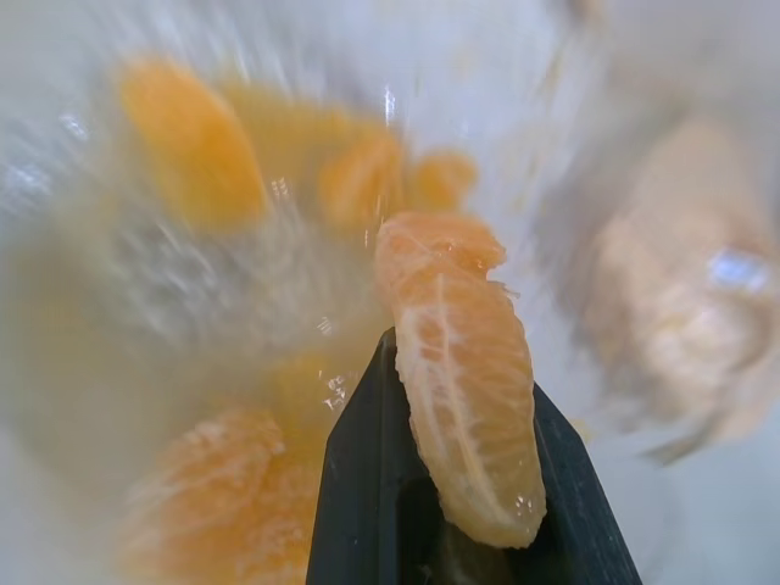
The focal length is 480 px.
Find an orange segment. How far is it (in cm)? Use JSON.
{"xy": [464, 358], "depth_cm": 6.3}
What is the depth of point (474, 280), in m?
0.073
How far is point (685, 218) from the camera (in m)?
0.194
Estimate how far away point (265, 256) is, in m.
0.125
